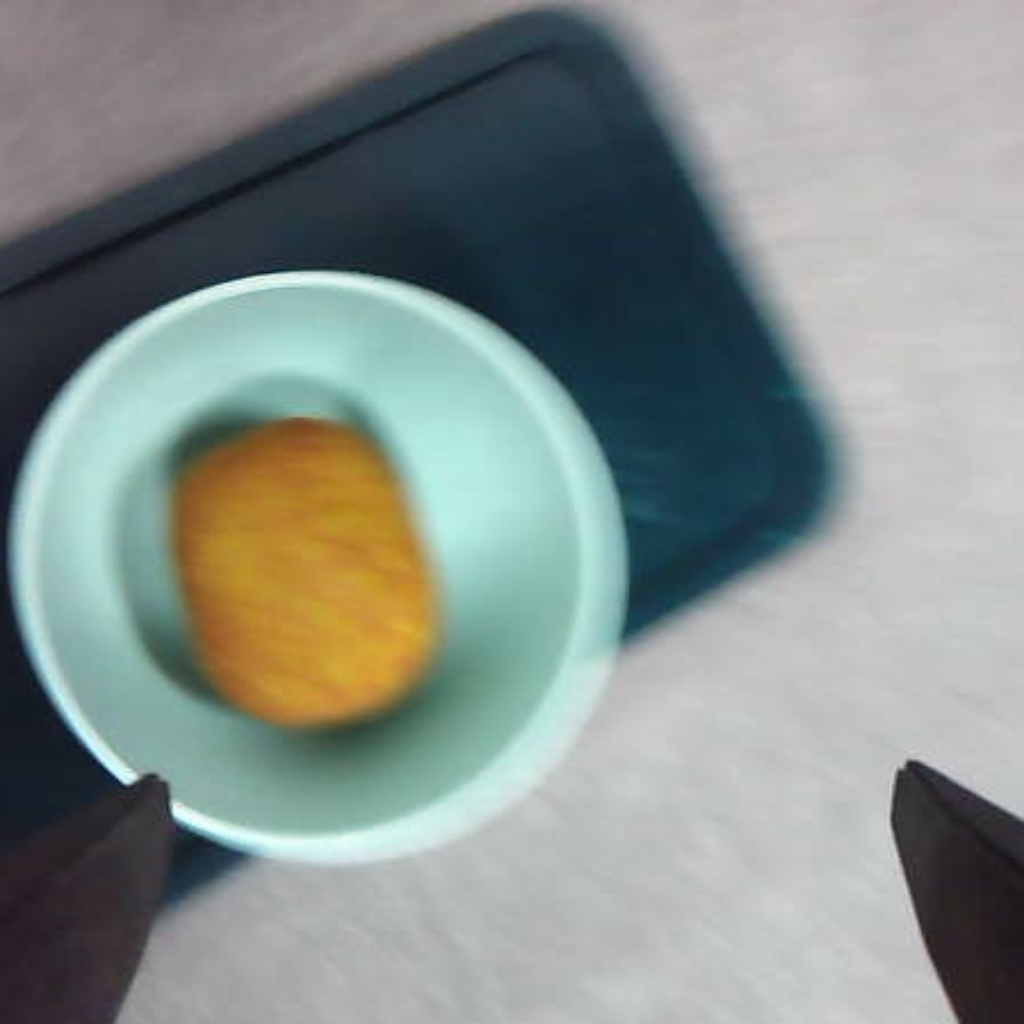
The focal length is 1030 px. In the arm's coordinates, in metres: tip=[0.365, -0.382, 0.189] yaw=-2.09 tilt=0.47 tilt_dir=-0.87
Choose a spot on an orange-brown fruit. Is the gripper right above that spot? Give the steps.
Orange-brown fruit: at (304, 571)
Spot straight below the gripper: (456, 719)
Gap right in the picture ≈ -0.034 m
Gap up in the picture ≈ 0.033 m
Picture right, in the arm's axes = (cos(yaw), sin(yaw)) = (cos(-2.09), sin(-2.09)) = (-0.496, -0.868)
Picture up, in the arm's axes = (-sin(yaw), cos(yaw)) = (0.868, -0.496)
Move = gap right × picture right + gap up × picture up = -0.034 × (-0.496, -0.868) + 0.033 × (0.868, -0.496) = (0.046, 0.013) m
Goal = tip + move = (0.365, -0.382) + (0.046, 0.013) = (0.411, -0.369) m
Distance to move = √(0.046² + 0.013²) = 0.048 m
Lined up (within 0.02 m)? 0.048 ≥ 0.02, so no
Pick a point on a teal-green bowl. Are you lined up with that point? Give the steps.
Teal-green bowl: at (543, 457)
Spot straight below the gripper: (456, 719)
Gap right in the picture ≈ 0.018 m
Gap up in the picture ≈ 0.059 m
Picture right, in the arm's axes = (cos(yaw), sin(yaw)) = (cos(-2.09), sin(-2.09)) = (-0.496, -0.868)
Picture up, in the arm's axes = (-sin(yaw), cos(yaw)) = (0.868, -0.496)
Move = gap right × picture right + gap up × picture up = 0.018 × (-0.496, -0.868) + 0.059 × (0.868, -0.496) = (0.042, -0.045) m
Goal = tip + move = (0.365, -0.382) + (0.042, -0.045) = (0.407, -0.427) m
Distance to move = √(0.042² + (-0.045)²) = 0.062 m
Lined up (within 0.02 m)? 0.062 ≥ 0.02, so no
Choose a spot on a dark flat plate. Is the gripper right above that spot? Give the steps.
Dark flat plate: at (657, 274)
Spot straight below the gripper: (456, 719)
Gap right in the picture ≈ 0.060 m
Gap up in the picture ≈ 0.119 m
Picture right, in the arm's axes = (cos(yaw), sin(yaw)) = (cos(-2.09), sin(-2.09)) = (-0.496, -0.868)
Picture up, in the arm's axes = (-sin(yaw), cos(yaw)) = (0.868, -0.496)
Move = gap right × picture right + gap up × picture up = 0.060 × (-0.496, -0.868) + 0.119 × (0.868, -0.496) = (0.074, -0.111) m
Goal = tip + move = (0.365, -0.382) + (0.074, -0.111) = (0.439, -0.493) m
Distance to move = √(0.074² + (-0.111)²) = 0.133 m
Lined up (within 0.02 m)? 0.133 ≥ 0.02, so no
